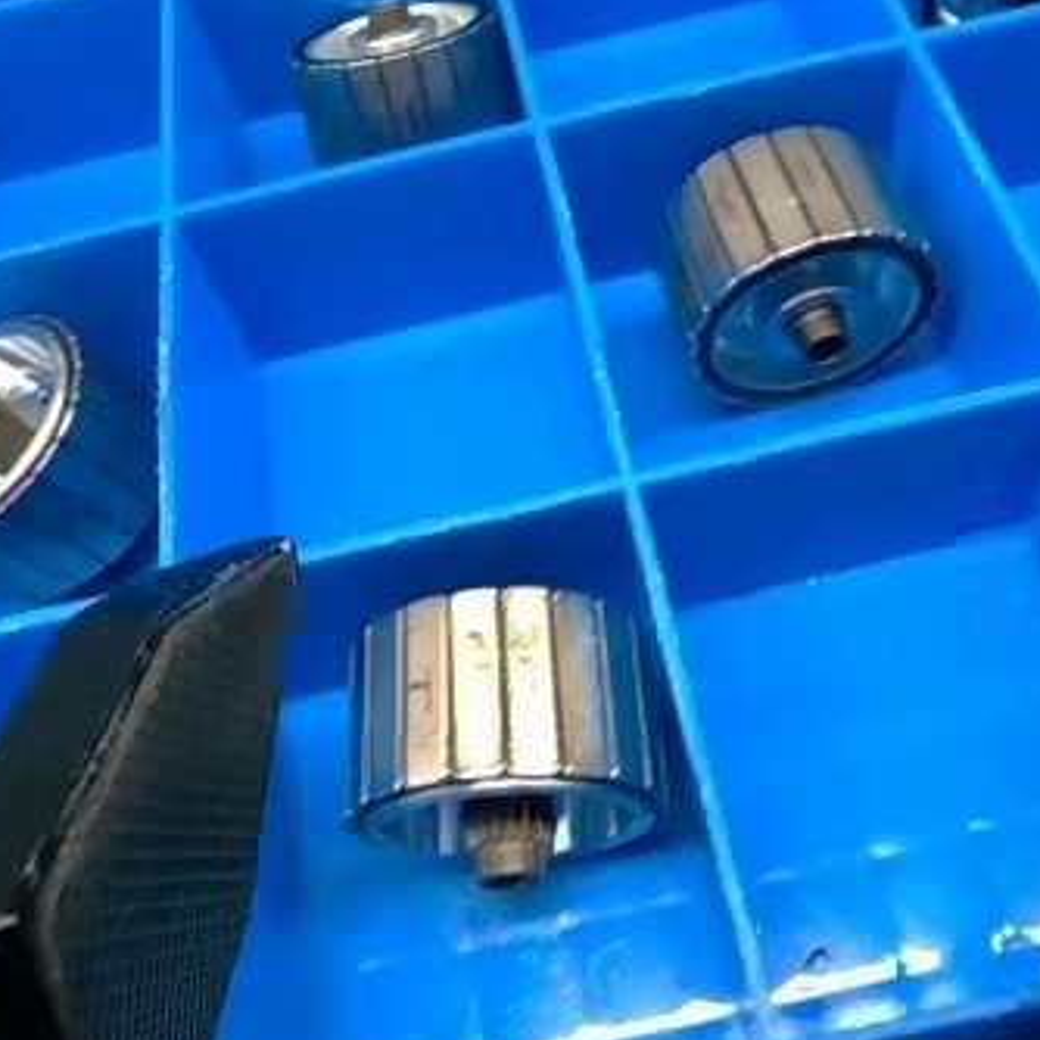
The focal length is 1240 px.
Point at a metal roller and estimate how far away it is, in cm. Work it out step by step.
Pixel: (505, 742)
Opposite edges: (353, 736), (658, 736)
Size in the image = 658 - 353 = 305 px
Real size ≈ 3.1 cm
Depth = focal length * real size / size in the image = 1240 * 3.1 / 305 = 12.6 cm
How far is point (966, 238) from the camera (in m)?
0.156
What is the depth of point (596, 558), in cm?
13.8
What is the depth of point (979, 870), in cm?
13.7
